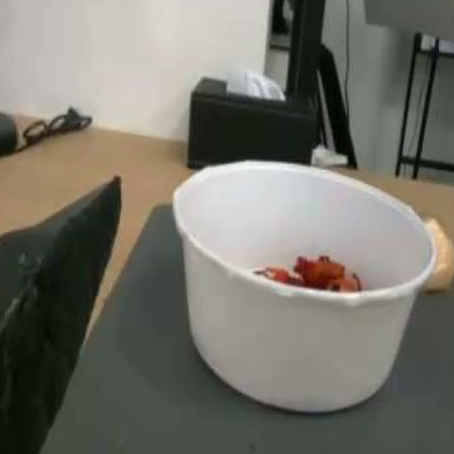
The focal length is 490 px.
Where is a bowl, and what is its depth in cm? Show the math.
Pixel: (290, 338)
Opposite edges: (179, 236), (404, 331)
Apparent span = √((404 - 179)² + (331 - 236)²) = 244 px
Physical span ≈ 18.6 cm
Depth = focal length · physical span / apparent span = 490 · 18.6 / 244 = 37.4 cm
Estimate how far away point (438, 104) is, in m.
2.993
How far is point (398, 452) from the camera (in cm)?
36.0
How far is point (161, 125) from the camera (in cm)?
89.6
